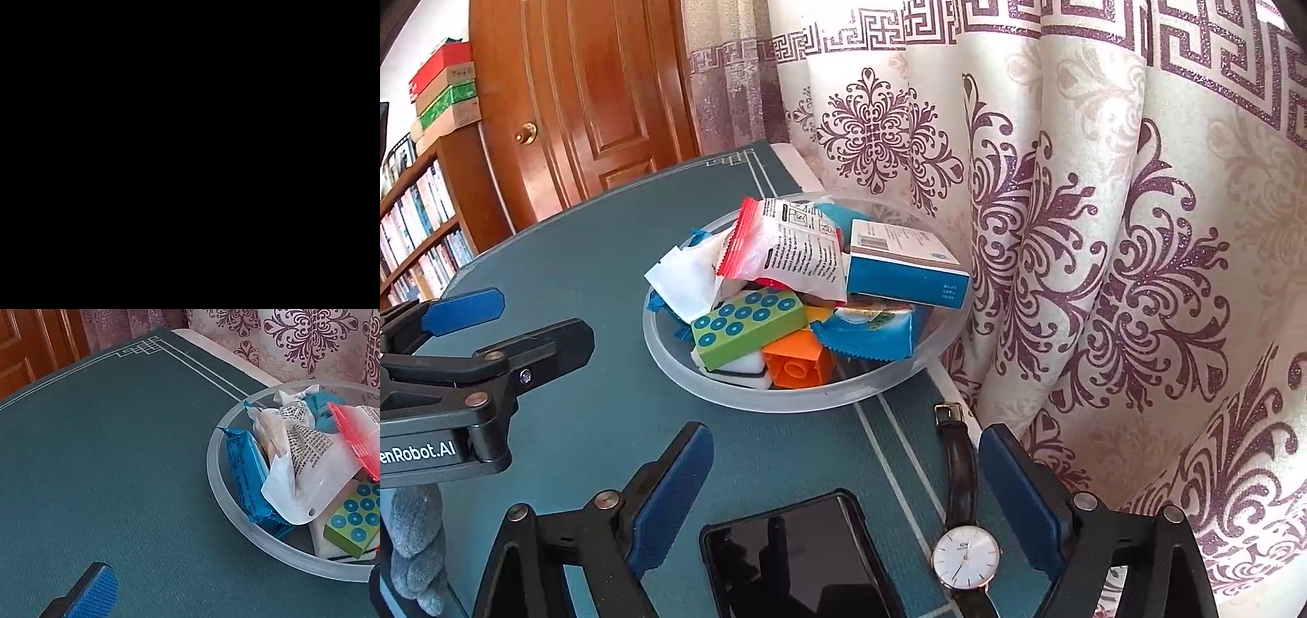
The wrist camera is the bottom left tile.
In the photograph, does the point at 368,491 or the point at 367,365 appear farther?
the point at 367,365

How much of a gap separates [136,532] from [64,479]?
0.12m

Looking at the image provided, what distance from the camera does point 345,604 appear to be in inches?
6.71

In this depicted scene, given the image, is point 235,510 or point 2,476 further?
point 2,476

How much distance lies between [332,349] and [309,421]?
21.5cm

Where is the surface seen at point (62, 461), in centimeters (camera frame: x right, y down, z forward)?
(-14.4, -0.3, 32.9)

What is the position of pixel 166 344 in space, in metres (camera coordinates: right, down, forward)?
(-0.047, -0.208, 0.515)

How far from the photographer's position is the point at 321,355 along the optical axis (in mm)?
384

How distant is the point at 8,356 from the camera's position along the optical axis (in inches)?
33.24

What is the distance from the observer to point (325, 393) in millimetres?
277

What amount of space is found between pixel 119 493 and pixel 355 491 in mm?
200

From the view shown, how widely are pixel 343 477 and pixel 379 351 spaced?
0.18 metres

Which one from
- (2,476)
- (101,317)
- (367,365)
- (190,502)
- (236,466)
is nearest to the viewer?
(236,466)

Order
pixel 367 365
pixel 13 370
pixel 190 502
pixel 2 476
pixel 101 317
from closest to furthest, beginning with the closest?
pixel 190 502
pixel 367 365
pixel 2 476
pixel 101 317
pixel 13 370

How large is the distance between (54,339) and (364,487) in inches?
39.99

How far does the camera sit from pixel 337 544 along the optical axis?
0.551ft

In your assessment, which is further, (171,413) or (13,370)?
(13,370)

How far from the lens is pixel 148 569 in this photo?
0.22 meters

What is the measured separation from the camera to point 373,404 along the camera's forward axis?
0.928ft

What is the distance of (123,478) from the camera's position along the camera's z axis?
0.29 m

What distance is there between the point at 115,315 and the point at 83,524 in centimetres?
46.9

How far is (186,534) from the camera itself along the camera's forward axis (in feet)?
0.77

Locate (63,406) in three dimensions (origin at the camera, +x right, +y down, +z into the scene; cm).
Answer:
(-18.6, -8.2, 41.9)
